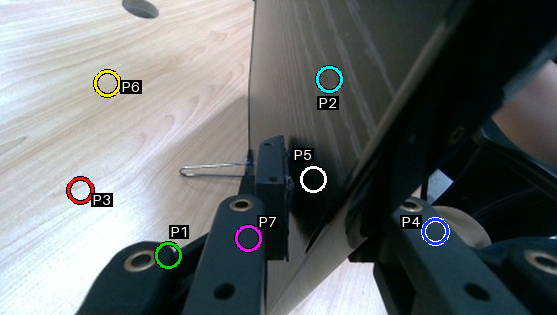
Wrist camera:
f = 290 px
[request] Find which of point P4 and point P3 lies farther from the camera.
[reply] Point P3 is further away.
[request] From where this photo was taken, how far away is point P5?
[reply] 8.2 cm from the camera.
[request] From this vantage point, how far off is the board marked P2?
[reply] The board marked P2 sits about 7.4 cm away.
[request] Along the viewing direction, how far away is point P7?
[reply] 6.5 cm or so.
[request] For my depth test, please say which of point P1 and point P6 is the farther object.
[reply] Point P6, by depth.
